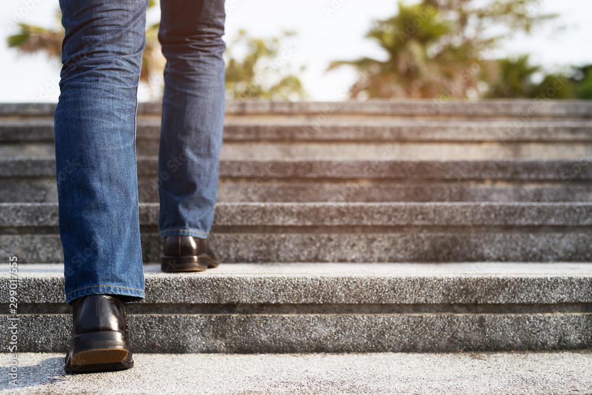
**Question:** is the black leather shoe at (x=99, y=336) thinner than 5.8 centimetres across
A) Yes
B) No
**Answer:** B)

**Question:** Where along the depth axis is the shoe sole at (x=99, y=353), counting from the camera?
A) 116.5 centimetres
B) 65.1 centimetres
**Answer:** B)

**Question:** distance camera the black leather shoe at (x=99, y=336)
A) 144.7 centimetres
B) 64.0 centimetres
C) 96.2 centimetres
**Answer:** B)

